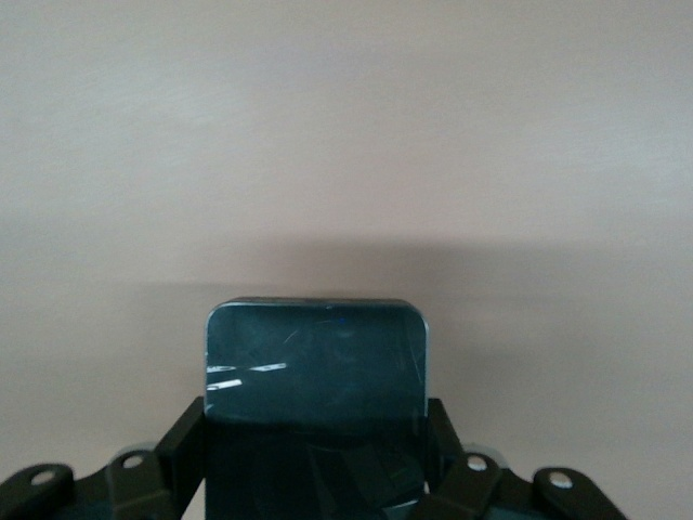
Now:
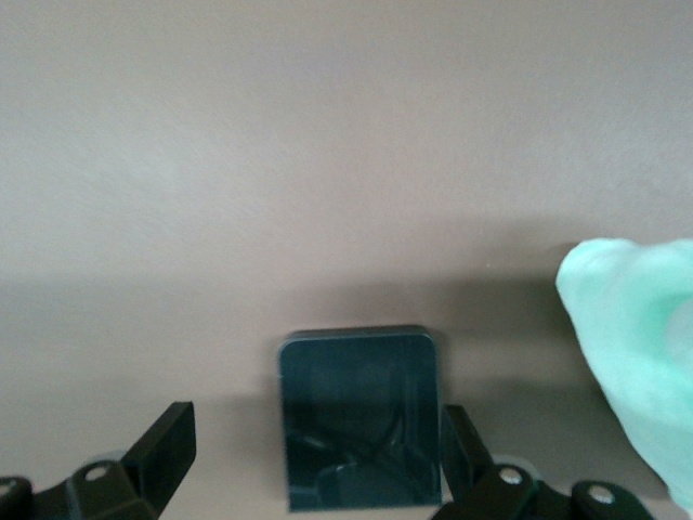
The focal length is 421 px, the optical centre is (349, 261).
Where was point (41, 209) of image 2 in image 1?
[561, 201]
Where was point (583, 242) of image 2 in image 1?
out of view
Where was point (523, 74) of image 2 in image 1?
out of view
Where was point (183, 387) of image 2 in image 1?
[651, 363]
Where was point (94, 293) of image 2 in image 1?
[593, 279]
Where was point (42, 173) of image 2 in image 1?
[568, 168]
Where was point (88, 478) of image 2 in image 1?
on the gripper
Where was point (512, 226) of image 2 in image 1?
out of view
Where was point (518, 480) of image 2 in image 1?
on the gripper
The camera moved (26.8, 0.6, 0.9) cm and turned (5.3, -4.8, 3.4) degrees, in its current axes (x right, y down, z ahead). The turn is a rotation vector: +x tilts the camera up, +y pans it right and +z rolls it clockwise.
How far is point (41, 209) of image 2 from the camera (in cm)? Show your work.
In image 1: (561, 201)
Lens distortion: small
Without the rotation = (561, 201) rotated by (-5.3, 4.8, -3.4) degrees = (602, 225)
Disparity in x = 602 - 41 = 561 px
Pixels from centre = 602 - 349 = 253 px
Depth = (focal length × move right - pixels from centre × move ahead) / disparity = (421 × 26.8 - 253 × 0.9) / 561 = (11282.8 - 227.7) / 561 = 11055.1 / 561 = 19.7 cm
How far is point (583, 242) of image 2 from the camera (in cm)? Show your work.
In image 1: out of view, so can't triangulate
Depth ≈ 19.4 cm
